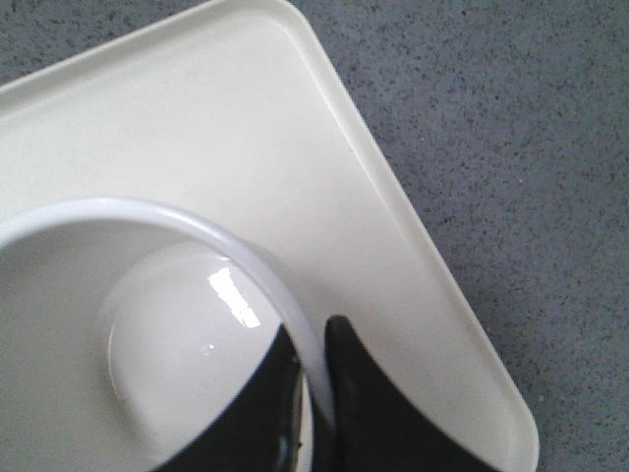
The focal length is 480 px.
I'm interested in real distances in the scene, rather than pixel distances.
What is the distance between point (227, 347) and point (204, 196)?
3.73 inches

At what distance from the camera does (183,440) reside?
0.597ft

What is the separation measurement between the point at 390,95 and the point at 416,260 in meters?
0.096

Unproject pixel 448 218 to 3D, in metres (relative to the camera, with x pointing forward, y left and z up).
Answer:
(0.277, -0.078, 0.003)

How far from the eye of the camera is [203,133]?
260 mm

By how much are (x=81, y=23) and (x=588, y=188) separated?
0.303 meters

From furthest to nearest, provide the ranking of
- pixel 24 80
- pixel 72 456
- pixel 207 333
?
pixel 24 80 → pixel 207 333 → pixel 72 456

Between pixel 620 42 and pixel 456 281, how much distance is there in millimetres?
193

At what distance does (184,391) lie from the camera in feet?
0.605

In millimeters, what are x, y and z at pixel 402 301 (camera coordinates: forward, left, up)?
(263, -49, -42)

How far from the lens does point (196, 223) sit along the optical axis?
0.105 metres

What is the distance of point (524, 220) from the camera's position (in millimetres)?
285

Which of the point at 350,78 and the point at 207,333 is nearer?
the point at 207,333

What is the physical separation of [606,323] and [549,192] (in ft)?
0.270

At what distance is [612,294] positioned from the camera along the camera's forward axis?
0.287 m

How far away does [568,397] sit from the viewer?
0.274 meters

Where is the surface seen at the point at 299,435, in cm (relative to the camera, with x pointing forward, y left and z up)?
(6.9, 0.2, -3.0)

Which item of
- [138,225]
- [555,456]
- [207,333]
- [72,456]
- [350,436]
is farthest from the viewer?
[555,456]

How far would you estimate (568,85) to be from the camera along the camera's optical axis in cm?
30.2

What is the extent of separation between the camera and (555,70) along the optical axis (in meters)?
0.302

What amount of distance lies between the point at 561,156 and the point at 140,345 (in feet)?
0.843

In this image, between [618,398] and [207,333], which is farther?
[618,398]
